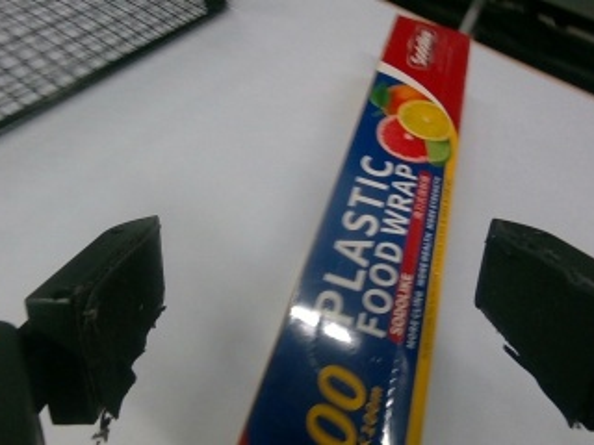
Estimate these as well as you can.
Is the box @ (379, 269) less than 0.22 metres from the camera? Yep.
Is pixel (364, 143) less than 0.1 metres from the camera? Nope.
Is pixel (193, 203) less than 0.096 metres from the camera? Nope.
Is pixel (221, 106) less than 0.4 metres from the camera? Yep.
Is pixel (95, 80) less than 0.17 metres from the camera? Nope.
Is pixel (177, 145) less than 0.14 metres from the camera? Nope.
